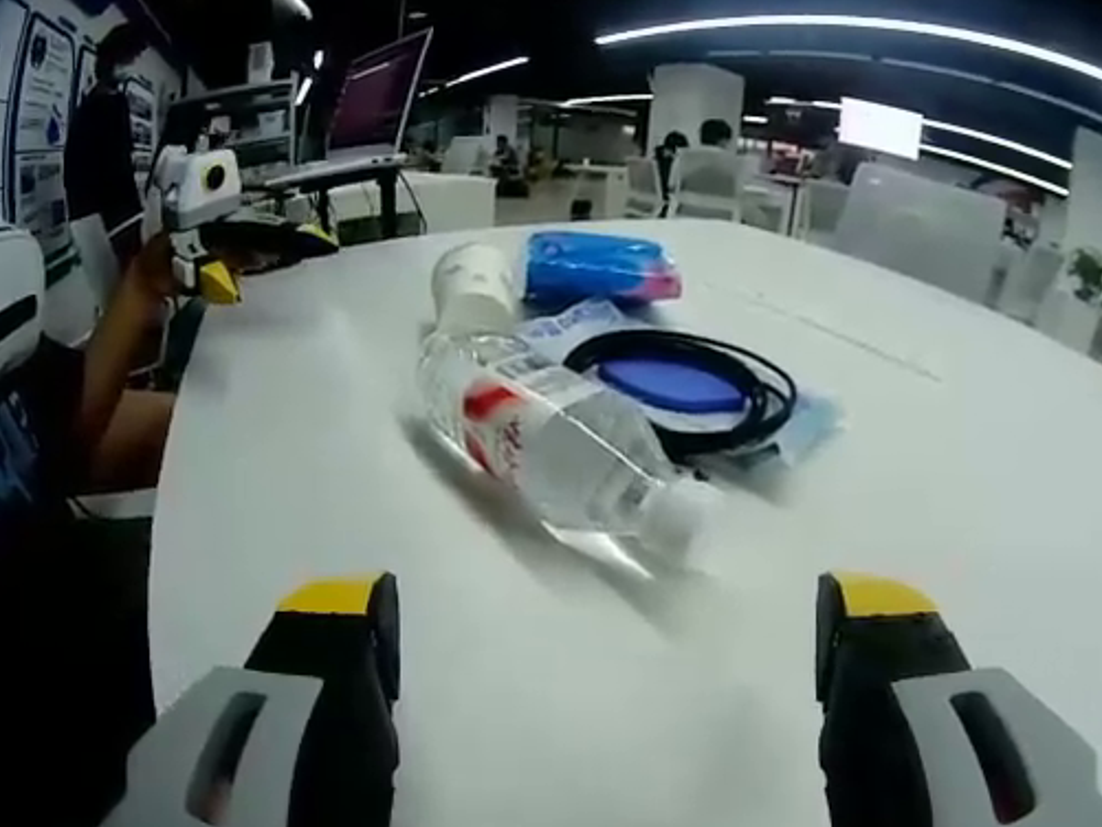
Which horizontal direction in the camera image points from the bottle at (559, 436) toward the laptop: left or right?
left
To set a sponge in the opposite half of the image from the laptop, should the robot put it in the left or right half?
right
